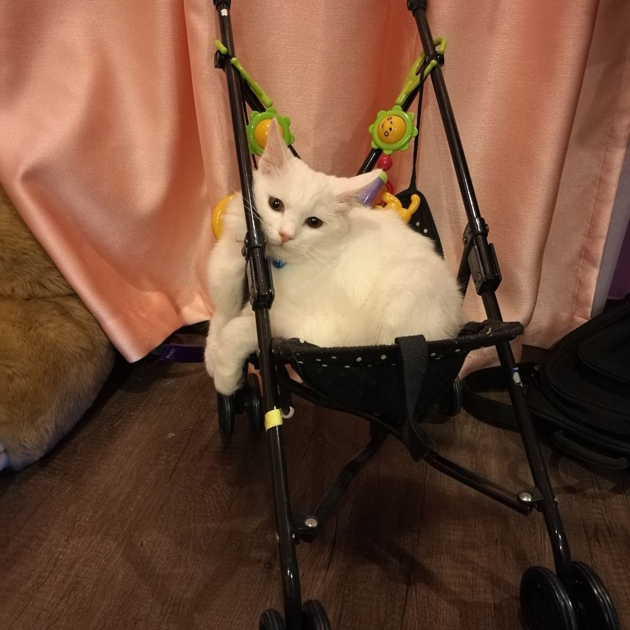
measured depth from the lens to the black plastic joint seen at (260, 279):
77 cm
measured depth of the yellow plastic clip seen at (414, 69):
95 cm
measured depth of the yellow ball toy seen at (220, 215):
97 cm
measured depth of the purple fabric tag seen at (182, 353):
110 cm
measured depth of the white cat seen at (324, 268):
82 cm
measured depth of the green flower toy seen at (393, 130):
94 cm
